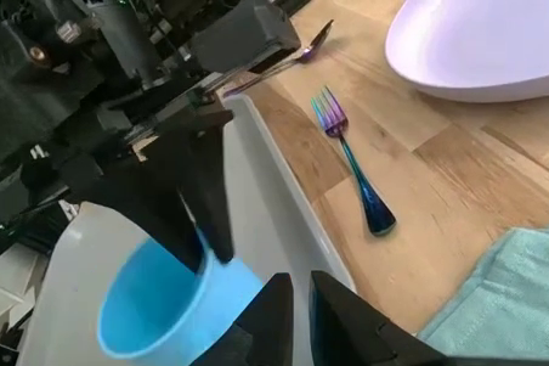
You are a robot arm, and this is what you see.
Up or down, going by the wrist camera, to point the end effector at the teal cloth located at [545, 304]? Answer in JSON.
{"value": "down"}
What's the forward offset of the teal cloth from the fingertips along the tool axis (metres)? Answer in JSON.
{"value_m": 0.061}
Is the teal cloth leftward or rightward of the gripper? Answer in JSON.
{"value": "right"}
